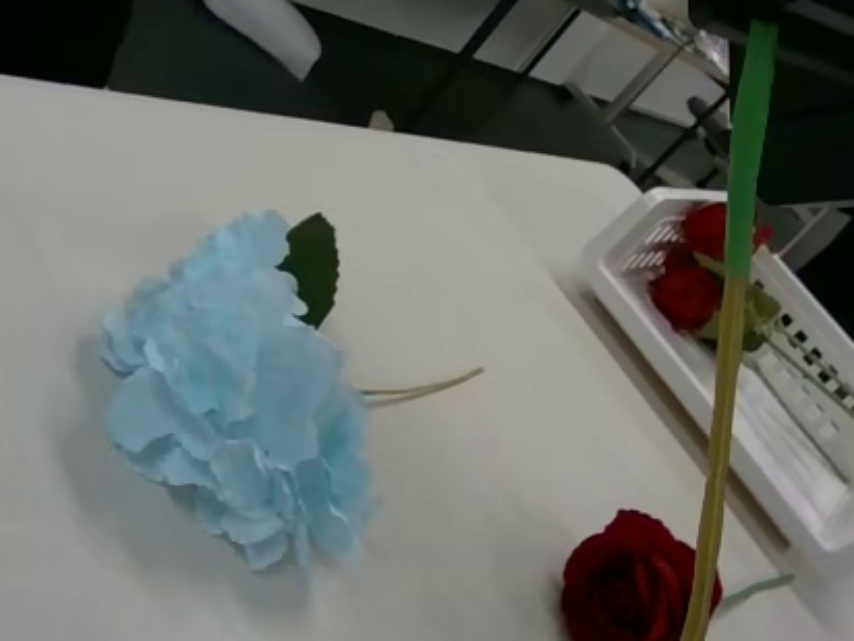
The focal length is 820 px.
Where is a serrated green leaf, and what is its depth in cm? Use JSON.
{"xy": [311, 256], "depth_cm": 40.9}
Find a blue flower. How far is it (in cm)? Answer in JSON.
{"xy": [222, 376], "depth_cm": 34.0}
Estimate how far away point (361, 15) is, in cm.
275.7
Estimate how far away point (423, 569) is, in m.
0.428
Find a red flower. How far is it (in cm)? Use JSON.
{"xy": [627, 598], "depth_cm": 45.6}
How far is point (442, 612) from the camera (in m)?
0.416
